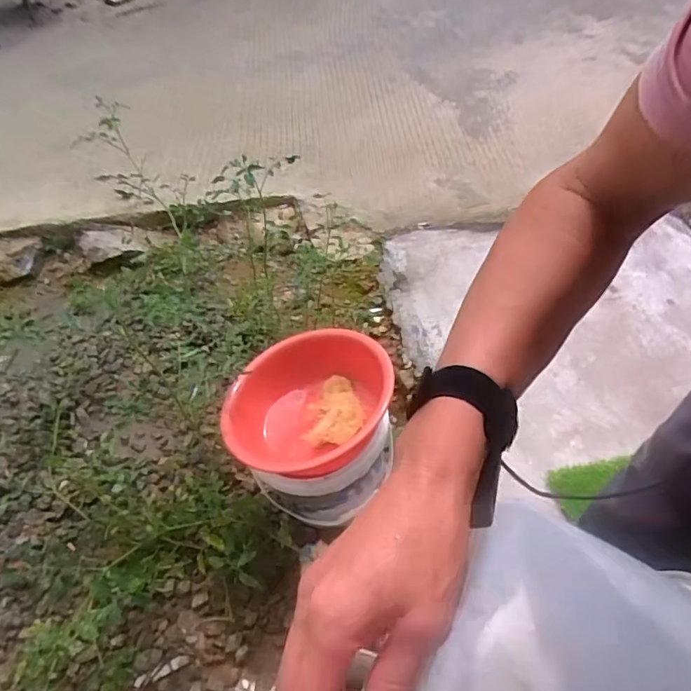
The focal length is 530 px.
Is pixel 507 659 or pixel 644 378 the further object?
pixel 644 378

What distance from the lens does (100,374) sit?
1.449 metres

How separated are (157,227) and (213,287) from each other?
0.355m

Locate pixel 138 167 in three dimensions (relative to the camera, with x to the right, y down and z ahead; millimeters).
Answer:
(-669, -576, 1696)

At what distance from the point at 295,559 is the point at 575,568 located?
0.785 meters

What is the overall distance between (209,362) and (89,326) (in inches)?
16.16

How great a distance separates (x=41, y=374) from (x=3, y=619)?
63.6 centimetres

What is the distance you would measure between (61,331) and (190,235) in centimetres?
51.3

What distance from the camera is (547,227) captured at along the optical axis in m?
0.339

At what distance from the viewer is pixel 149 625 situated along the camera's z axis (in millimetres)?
1069

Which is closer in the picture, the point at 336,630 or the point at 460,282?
the point at 336,630

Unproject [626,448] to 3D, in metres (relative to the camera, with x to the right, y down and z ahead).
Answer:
(0.585, 0.215, 1.122)

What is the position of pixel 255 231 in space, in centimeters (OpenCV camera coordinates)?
(-27.6, -34.9, 161.5)

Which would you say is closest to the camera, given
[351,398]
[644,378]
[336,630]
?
[336,630]

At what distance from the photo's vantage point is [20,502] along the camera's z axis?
1.215 m

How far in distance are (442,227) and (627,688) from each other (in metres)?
1.503

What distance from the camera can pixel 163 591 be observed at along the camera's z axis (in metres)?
1.099

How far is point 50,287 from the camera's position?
5.541 feet

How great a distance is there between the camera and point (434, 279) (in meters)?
1.542

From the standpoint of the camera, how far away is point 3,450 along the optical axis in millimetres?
1311

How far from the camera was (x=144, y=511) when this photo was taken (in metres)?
1.180

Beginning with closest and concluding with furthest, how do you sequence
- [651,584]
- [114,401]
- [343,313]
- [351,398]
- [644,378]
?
[651,584], [351,398], [644,378], [114,401], [343,313]

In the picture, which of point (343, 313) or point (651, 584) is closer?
point (651, 584)
